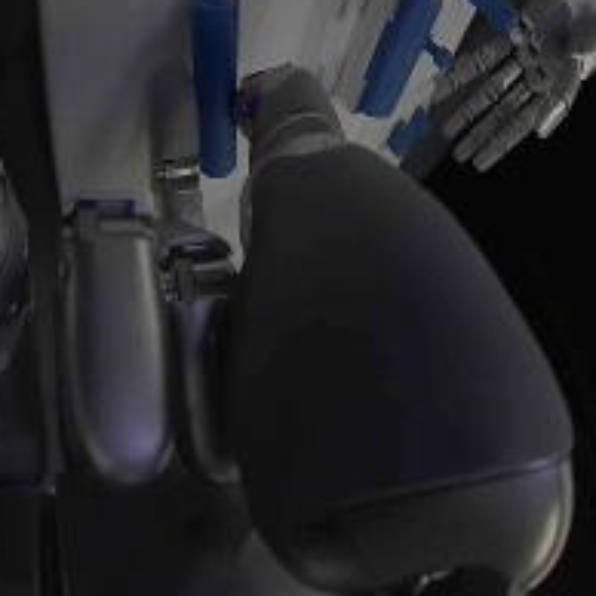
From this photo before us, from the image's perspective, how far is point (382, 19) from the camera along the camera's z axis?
0.210 meters

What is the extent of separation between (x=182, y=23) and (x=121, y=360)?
9.6cm

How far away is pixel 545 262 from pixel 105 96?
832 mm

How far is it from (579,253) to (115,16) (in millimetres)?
839

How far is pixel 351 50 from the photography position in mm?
211

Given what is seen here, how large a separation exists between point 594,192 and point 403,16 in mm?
668

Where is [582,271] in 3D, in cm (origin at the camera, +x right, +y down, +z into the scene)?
(54.5, -1.3, 70.1)

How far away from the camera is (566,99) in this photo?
0.283 meters

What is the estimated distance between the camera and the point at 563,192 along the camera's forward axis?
68.8cm

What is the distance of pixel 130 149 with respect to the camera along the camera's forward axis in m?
0.141

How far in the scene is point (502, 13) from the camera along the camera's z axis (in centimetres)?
26.1

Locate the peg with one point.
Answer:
(216, 69)

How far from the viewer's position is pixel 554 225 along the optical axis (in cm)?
71.5

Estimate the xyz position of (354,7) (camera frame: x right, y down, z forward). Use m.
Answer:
(0.031, -0.116, 0.186)

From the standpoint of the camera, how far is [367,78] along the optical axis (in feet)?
0.760
